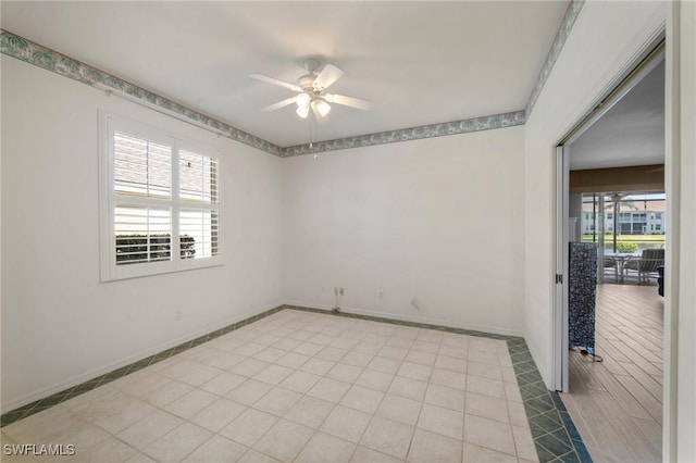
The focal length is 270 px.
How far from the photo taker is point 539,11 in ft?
6.22

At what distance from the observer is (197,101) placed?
3254 millimetres

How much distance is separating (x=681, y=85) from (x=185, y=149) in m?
4.05

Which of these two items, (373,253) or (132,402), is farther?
(373,253)

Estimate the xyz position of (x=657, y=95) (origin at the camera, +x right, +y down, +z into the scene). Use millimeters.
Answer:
(2847, -1256, 2518)

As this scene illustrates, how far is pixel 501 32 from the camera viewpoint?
2096mm

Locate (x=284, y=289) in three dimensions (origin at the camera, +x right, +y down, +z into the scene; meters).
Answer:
(-1.20, 1.10, 5.15)

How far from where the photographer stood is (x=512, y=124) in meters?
3.55

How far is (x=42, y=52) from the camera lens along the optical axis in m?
2.29

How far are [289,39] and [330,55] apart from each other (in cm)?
36

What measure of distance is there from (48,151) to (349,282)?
3764mm

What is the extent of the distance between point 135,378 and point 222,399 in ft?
3.32

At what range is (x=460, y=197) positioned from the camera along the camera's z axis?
12.6 feet

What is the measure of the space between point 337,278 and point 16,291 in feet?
11.6

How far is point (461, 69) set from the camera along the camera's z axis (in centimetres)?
259

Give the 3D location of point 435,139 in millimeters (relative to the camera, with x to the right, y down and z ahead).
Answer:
(1270, -1334, 3971)

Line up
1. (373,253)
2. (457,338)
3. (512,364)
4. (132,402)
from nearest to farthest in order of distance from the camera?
1. (132,402)
2. (512,364)
3. (457,338)
4. (373,253)

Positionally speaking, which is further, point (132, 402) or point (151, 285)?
point (151, 285)

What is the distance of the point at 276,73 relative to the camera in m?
2.64

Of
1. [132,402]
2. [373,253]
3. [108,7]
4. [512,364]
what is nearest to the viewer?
[108,7]

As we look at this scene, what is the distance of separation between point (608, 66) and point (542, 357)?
241cm

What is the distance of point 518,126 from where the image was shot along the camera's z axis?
353 cm

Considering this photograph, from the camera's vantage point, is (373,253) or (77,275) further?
(373,253)
